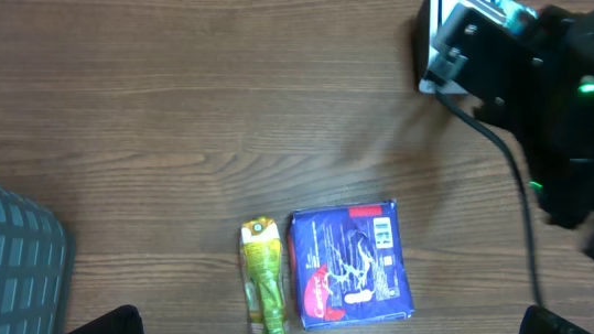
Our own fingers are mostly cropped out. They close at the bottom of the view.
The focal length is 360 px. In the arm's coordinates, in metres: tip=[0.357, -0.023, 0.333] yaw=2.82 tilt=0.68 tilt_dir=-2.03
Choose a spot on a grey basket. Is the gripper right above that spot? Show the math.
Grey basket: pixel (22, 244)
Going straight down, the gripper lands at: (289, 288)
Offset right in the image ≈ -0.238 m
Offset up in the image ≈ 0.037 m
Image right, in the arm's axes = (cos(yaw), sin(yaw)) = (cos(2.82), sin(2.82)) = (-0.949, 0.316)
Image up, in the arm's axes = (-sin(yaw), cos(yaw)) = (-0.316, -0.949)
Move = offset right * image right + offset up * image up = -0.238 * (-0.949, 0.316) + 0.037 * (-0.316, -0.949) = (0.214, -0.110) m
Goal = tip + move = (0.357, -0.023) + (0.214, -0.110) = (0.571, -0.133) m
Distance to move = sqrt(0.214^2 + (-0.110)^2) = 0.241 m
Lined up (within 0.02 m)? 0.241 >= 0.02, so no
